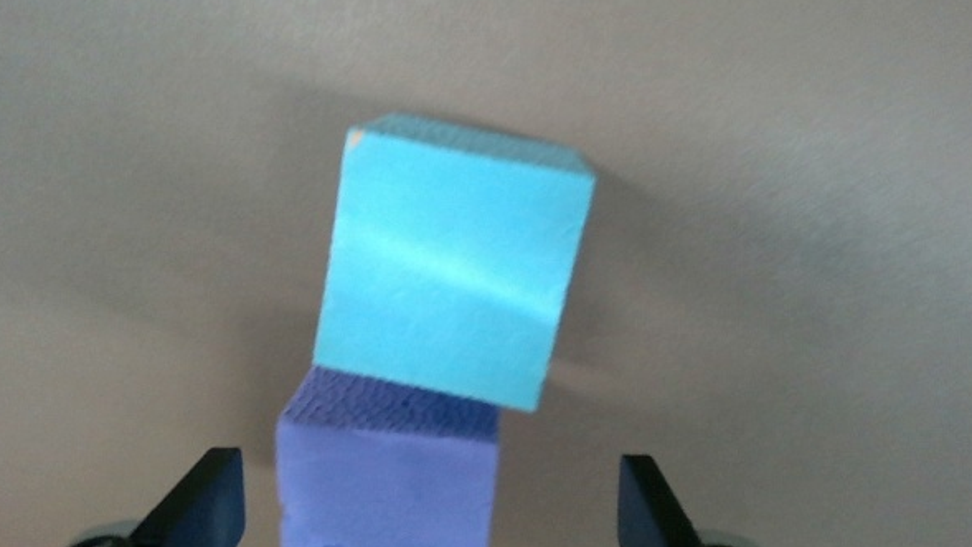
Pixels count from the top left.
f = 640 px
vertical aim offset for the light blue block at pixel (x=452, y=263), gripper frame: up: 6 cm
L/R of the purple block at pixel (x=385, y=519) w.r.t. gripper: left
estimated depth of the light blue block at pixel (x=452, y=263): 15 cm
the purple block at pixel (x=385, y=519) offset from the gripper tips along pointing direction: 1 cm
